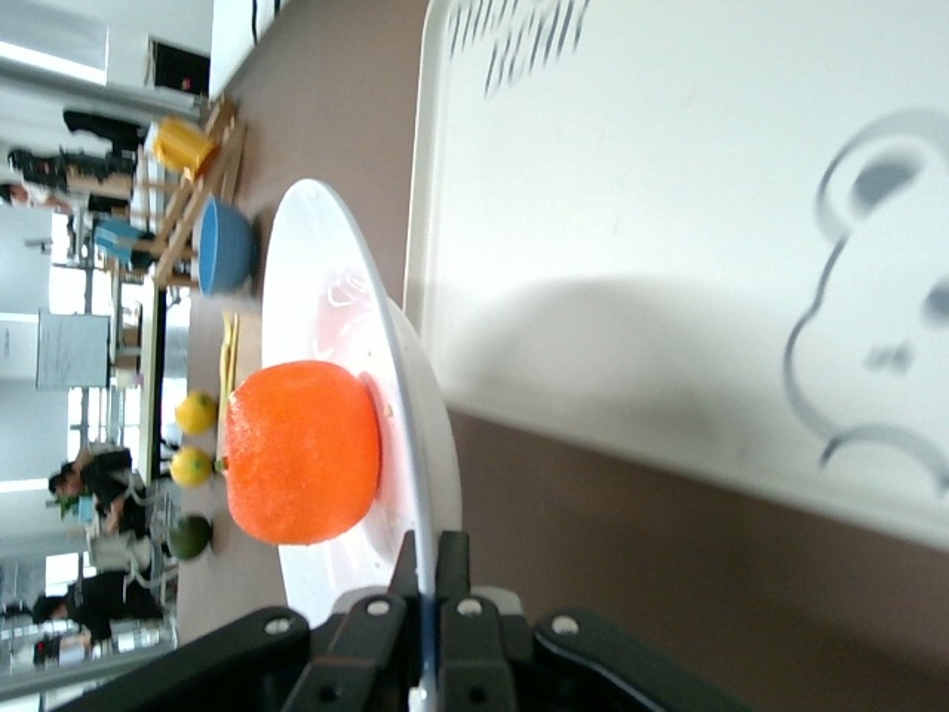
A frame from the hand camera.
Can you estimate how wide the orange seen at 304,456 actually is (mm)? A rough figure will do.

55

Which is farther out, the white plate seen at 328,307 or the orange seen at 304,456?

white plate

